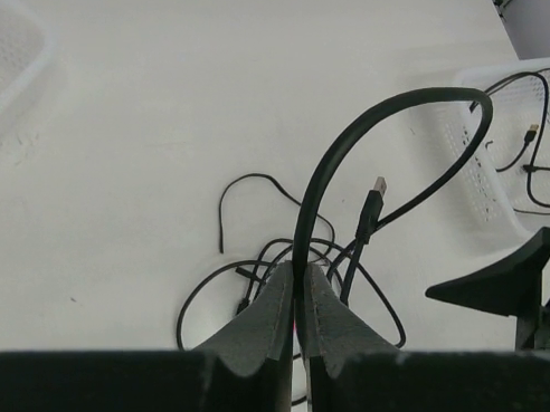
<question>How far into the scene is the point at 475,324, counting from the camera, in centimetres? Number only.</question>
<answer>61</answer>
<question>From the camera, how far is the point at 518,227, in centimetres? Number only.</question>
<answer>55</answer>
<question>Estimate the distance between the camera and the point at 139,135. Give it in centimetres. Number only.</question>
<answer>58</answer>
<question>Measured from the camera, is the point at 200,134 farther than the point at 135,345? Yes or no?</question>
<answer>yes</answer>
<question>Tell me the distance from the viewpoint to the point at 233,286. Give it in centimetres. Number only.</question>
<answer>54</answer>
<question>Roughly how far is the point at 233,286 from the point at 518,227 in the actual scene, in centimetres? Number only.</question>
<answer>38</answer>
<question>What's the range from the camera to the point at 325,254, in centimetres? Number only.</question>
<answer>59</answer>
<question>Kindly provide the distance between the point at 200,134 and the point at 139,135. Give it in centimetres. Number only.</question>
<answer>8</answer>
